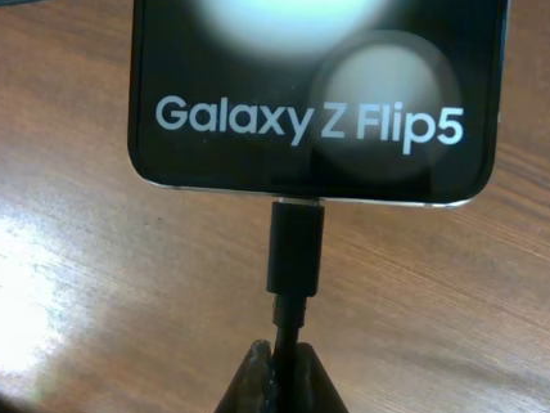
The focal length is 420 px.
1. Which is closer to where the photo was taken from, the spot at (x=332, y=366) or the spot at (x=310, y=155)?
The spot at (x=310, y=155).
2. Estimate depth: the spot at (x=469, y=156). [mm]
76 mm.
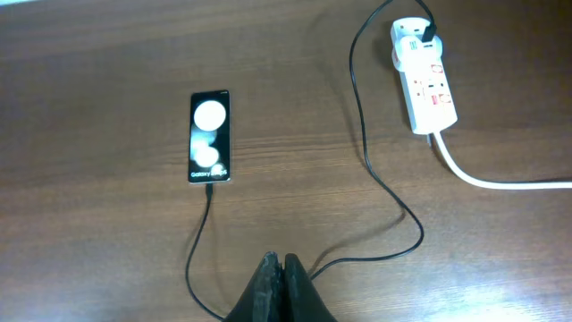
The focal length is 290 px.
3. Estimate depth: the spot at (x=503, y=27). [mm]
511 mm.
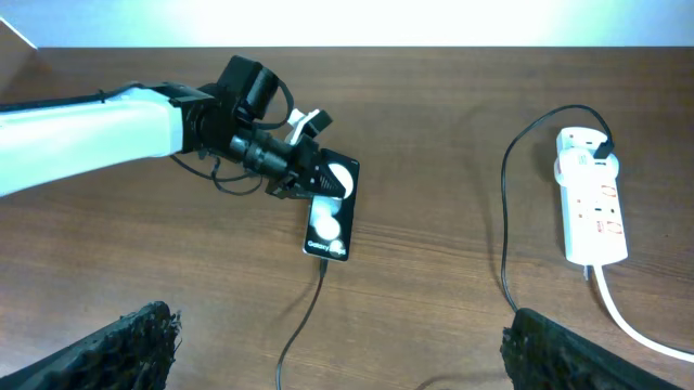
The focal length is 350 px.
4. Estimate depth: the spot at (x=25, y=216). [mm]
639 mm.
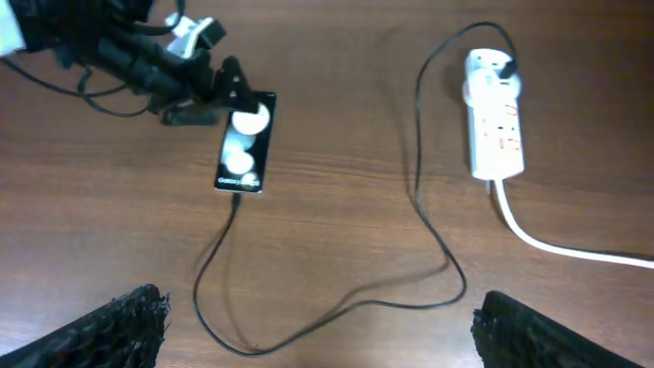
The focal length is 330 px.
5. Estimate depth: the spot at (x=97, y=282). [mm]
446 mm.
